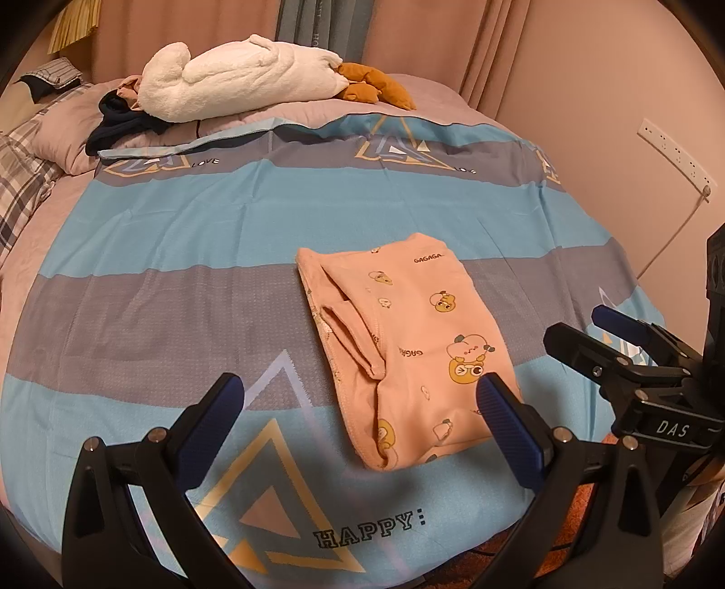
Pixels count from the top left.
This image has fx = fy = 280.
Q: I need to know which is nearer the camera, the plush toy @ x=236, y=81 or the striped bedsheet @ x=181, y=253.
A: Should be the striped bedsheet.
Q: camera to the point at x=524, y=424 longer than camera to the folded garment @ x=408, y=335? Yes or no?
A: No
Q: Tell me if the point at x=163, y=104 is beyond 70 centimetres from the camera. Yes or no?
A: No
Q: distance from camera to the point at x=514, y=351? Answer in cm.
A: About 28.2 centimetres from the camera.
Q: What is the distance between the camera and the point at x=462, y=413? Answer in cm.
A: Somewhere near 19.4 centimetres.
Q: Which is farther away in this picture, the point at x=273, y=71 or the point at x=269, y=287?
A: It's the point at x=273, y=71.
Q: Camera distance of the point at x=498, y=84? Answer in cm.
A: About 113.7 centimetres.
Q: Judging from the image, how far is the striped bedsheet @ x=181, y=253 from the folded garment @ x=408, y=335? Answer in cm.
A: 28.7 centimetres or so.
